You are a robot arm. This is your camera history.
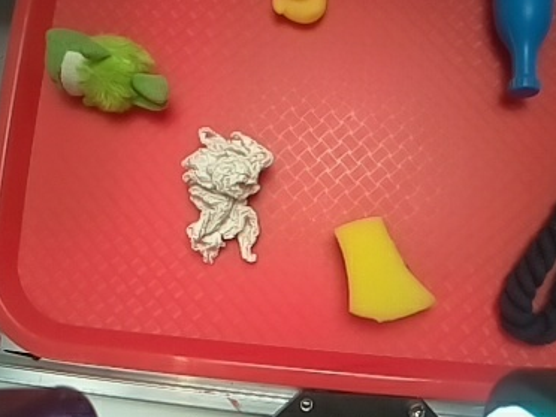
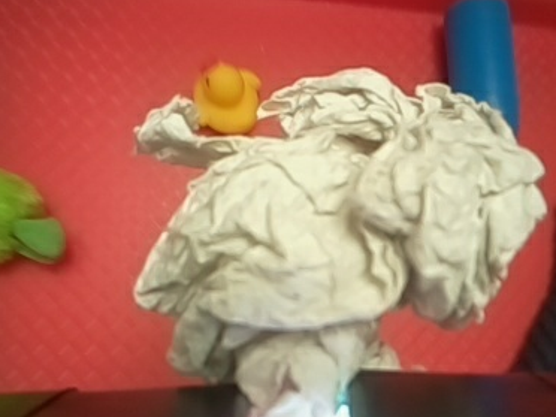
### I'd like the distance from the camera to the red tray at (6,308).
21.7 cm

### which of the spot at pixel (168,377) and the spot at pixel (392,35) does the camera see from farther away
the spot at pixel (392,35)

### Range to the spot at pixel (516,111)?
24.1 cm

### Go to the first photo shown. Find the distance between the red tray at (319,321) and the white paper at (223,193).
9.1 cm

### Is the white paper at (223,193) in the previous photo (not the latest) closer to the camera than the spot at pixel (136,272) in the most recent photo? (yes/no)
no

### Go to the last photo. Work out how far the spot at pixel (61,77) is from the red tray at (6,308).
11.2 cm

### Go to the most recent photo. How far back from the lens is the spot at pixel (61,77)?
23.8 cm

